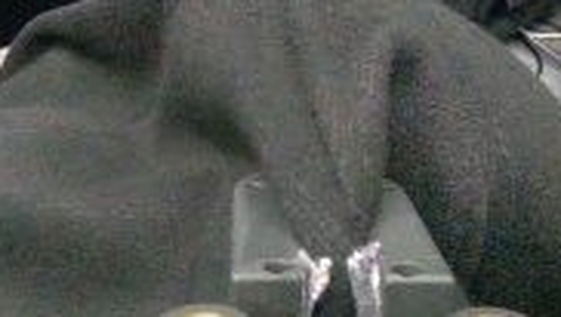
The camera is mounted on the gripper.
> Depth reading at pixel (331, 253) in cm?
9.2 centimeters
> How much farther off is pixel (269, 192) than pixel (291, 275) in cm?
3.1 centimeters
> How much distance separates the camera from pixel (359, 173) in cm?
10.3 centimeters
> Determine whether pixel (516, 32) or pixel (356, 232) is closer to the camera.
Pixel (356, 232)
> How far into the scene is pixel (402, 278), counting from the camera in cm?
8.0 centimeters
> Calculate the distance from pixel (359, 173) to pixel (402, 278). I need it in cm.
2.6 centimeters
